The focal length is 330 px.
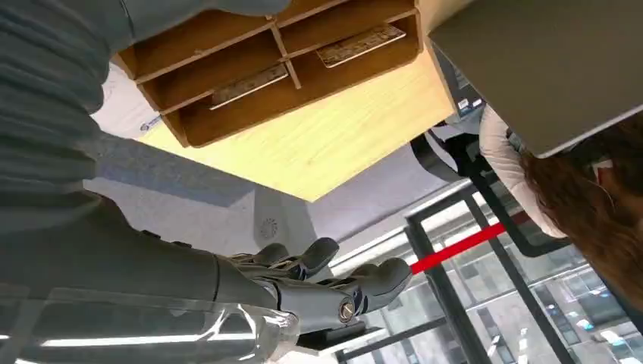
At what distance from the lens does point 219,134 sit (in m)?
0.256

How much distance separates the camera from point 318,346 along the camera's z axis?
1.044 metres

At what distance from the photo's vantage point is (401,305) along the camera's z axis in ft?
11.612

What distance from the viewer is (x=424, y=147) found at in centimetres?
94.0

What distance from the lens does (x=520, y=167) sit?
847 millimetres

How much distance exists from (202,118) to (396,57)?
0.161 metres

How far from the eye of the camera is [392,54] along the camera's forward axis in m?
0.253

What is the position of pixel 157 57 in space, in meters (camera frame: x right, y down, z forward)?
(-0.116, -0.089, 0.229)

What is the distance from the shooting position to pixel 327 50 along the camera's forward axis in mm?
238

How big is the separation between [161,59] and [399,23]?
0.181 metres

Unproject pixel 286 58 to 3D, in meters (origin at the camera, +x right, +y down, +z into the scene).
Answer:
(-0.025, -0.092, 0.238)

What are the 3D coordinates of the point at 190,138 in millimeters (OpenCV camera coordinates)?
(-104, -36, 260)

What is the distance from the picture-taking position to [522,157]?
83.8 centimetres

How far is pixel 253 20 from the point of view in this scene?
0.224 meters
